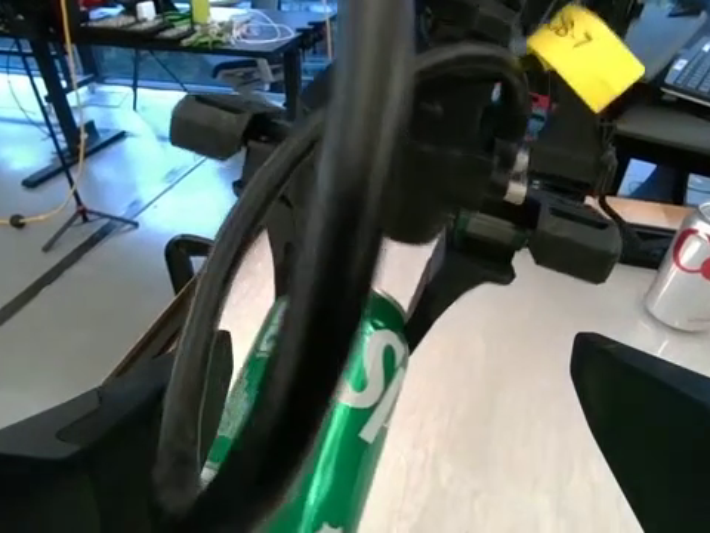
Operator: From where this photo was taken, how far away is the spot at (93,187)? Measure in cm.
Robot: The camera is 242.7cm from the spot at (93,187).
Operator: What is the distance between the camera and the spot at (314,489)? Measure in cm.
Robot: Depth: 15.6cm.
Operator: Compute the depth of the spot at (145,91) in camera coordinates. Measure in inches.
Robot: Close to 137.3in.
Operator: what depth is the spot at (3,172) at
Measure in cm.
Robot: Maybe 251.7cm.
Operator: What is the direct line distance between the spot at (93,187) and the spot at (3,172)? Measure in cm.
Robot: I'd say 56.9cm.
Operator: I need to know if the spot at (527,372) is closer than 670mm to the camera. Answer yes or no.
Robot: yes
